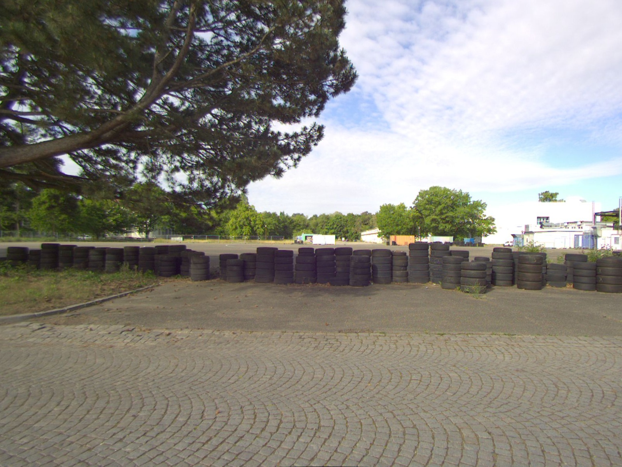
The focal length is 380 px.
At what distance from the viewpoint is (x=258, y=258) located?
1304cm

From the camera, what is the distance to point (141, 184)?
9753mm

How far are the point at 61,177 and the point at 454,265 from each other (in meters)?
11.9

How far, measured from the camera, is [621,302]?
28.4 ft

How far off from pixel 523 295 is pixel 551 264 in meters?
4.41

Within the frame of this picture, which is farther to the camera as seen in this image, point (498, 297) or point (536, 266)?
point (536, 266)

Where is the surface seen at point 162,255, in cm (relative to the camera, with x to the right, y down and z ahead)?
(-539, 77, 1412)

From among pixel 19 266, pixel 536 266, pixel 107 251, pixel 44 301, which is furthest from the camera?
pixel 107 251

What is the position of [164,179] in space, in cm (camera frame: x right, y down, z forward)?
(-363, -129, 968)

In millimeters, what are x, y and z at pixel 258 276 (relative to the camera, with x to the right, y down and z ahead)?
(-1779, 1401, 13053)

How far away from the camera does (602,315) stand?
7.10 meters

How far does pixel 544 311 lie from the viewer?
24.4 ft

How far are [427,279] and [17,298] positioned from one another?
10.7m

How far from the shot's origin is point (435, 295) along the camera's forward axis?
909cm

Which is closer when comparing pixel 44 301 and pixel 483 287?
pixel 44 301

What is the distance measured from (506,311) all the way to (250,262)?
335 inches

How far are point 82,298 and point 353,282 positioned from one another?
7030mm

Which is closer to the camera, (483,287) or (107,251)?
(483,287)

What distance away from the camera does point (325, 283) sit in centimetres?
1136

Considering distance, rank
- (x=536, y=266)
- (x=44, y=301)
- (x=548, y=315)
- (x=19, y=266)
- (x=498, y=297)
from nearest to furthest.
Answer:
(x=548, y=315)
(x=44, y=301)
(x=498, y=297)
(x=19, y=266)
(x=536, y=266)

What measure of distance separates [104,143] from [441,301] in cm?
1494

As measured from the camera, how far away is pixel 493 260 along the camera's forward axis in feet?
40.6

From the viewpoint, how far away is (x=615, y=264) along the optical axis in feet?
37.4
